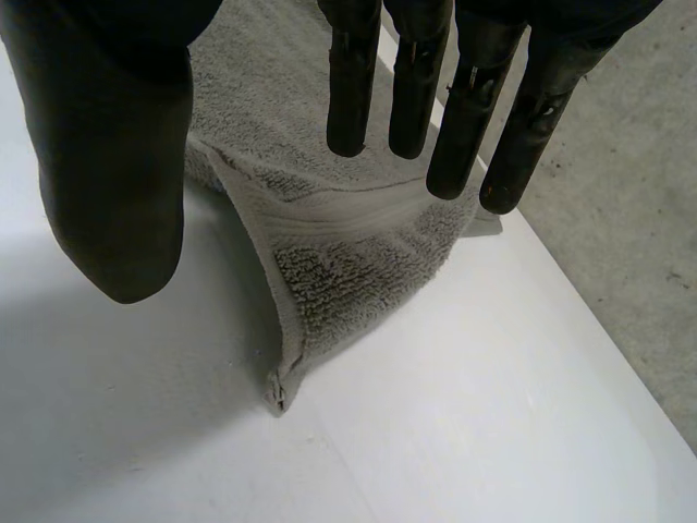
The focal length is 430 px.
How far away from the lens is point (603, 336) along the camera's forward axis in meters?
0.56

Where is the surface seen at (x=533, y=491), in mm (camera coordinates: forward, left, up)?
(249, -110, -137)

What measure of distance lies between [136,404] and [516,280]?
38.5cm

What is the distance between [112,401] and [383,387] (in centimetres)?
12.2

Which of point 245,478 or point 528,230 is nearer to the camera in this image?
point 245,478

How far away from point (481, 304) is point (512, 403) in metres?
0.08

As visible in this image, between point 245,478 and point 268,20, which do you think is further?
point 268,20

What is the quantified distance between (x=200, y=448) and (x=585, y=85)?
631 millimetres

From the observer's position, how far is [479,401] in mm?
258

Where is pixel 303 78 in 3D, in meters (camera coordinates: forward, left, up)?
(0.324, 0.031, 0.135)

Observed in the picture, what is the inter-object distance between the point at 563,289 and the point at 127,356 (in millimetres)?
548

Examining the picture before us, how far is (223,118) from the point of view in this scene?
0.23 metres

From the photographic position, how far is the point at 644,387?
570 mm

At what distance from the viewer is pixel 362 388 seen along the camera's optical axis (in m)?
0.20

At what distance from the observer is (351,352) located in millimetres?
206

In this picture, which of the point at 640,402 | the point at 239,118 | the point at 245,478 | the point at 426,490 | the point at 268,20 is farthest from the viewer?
the point at 640,402

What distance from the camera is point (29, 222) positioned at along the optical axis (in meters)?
0.14

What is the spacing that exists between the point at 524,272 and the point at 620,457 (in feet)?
0.62

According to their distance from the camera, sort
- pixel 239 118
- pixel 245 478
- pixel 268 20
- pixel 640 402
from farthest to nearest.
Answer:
pixel 640 402 → pixel 268 20 → pixel 239 118 → pixel 245 478

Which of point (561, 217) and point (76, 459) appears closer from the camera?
point (76, 459)

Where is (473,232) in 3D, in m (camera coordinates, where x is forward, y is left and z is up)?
(0.412, -0.123, 0.024)

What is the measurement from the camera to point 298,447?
16.0cm

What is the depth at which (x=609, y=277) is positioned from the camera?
0.58 metres
